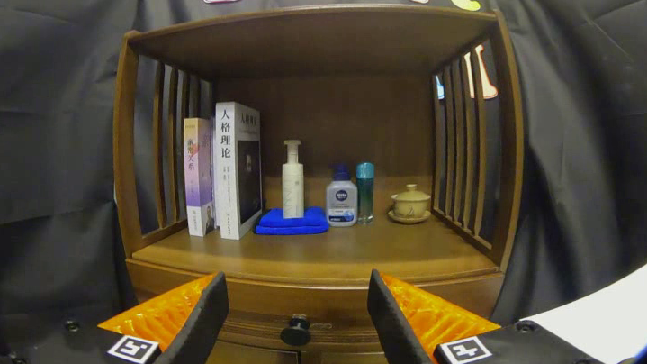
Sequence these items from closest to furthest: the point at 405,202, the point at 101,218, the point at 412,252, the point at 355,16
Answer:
the point at 355,16, the point at 412,252, the point at 405,202, the point at 101,218

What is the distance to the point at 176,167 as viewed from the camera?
0.506 meters

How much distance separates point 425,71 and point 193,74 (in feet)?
1.706

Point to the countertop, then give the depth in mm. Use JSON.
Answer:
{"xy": [344, 252], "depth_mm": 441}

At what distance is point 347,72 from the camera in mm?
618

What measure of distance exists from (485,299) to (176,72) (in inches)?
27.02

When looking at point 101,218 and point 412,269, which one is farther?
point 101,218

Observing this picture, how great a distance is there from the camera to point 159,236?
450mm

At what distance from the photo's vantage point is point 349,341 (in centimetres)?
34.7

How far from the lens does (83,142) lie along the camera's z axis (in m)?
0.737

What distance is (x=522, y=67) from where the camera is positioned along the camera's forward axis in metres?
0.968

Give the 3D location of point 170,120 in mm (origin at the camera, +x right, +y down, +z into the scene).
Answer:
(-283, -127, 483)

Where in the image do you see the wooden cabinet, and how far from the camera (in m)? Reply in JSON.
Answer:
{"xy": [317, 185], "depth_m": 0.678}

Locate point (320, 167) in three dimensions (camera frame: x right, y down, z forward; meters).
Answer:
(-0.006, -0.039, 0.674)

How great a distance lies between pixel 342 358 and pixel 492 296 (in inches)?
8.92

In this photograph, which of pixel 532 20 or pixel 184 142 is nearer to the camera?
pixel 184 142

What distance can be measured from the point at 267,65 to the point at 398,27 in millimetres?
298

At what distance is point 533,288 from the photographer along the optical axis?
2.799ft

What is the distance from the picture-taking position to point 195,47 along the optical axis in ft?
1.363
